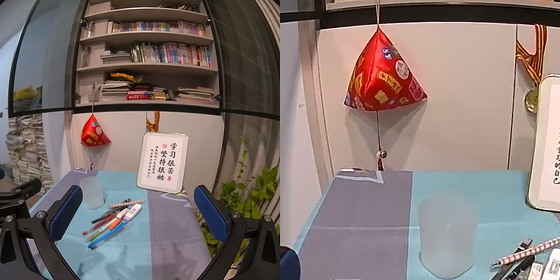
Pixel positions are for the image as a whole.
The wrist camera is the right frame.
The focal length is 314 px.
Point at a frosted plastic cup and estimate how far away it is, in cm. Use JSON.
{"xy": [447, 238], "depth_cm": 36.7}
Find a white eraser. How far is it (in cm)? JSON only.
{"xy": [553, 269], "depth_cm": 38.2}
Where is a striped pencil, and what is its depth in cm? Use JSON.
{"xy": [528, 252], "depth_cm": 42.1}
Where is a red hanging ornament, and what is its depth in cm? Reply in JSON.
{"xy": [384, 80], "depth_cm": 66.2}
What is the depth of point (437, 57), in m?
0.764
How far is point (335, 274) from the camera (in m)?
0.399
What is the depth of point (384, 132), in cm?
85.8
